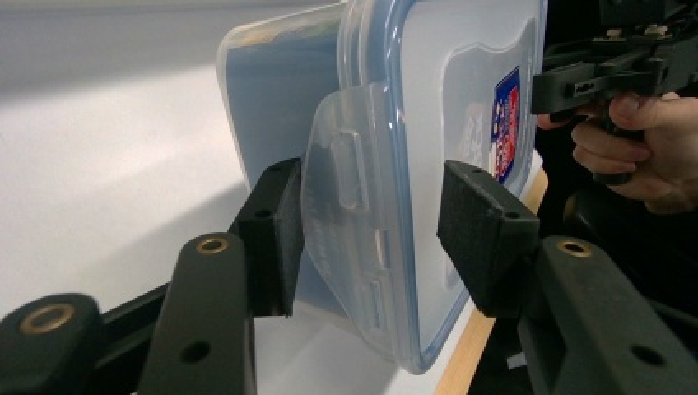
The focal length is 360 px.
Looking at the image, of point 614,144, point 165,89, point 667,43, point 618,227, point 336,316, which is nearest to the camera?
point 336,316

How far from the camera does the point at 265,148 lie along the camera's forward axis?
0.421 ft

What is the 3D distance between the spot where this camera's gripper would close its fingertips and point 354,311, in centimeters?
4.5

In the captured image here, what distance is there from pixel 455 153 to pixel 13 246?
0.569 ft

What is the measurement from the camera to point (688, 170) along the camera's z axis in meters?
0.243

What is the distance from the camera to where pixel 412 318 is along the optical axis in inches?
4.65

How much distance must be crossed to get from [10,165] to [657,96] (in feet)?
1.075

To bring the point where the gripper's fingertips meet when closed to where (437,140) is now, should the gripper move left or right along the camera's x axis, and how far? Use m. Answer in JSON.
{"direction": "right", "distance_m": 0.026}

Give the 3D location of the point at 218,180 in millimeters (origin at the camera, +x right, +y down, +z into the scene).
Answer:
(-66, -9, 179)

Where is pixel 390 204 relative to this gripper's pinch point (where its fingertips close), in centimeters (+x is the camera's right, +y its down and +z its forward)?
(0.2, 0.0, -1.4)

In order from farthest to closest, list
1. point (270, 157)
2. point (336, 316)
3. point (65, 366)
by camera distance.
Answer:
point (336, 316), point (270, 157), point (65, 366)

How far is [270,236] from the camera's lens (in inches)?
3.16

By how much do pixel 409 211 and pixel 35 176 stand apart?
141mm

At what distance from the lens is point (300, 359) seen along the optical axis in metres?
0.158

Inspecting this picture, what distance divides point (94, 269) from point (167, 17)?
158mm

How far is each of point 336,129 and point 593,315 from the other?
7.0 cm

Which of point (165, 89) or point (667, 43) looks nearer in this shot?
point (165, 89)

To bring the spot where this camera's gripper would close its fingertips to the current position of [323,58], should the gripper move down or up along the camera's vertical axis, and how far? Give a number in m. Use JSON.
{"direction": "up", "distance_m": 0.040}

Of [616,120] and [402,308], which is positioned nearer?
[402,308]

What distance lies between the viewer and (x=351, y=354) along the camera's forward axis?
6.80 inches

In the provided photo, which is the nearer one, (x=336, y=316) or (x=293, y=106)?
(x=293, y=106)

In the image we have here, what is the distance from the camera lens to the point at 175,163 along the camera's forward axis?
17.0cm

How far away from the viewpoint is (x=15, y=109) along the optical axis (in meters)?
0.142

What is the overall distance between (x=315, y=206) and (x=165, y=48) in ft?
0.506

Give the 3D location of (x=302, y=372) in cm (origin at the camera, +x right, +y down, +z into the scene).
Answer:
(-2.1, 7.6, 15.5)

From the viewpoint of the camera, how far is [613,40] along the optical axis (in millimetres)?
243

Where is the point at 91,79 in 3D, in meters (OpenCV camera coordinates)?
(-0.121, -0.056, 0.167)
